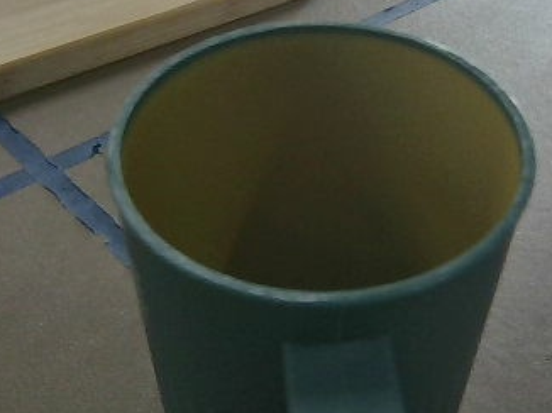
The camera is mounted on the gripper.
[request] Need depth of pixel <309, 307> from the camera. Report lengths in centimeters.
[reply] 12.5
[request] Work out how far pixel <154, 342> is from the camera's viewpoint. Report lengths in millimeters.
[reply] 162
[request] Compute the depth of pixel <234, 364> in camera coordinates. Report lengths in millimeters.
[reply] 141
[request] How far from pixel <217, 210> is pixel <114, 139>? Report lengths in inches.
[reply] 2.1
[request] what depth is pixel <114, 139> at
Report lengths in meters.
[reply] 0.151
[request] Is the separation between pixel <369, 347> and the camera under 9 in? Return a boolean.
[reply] true
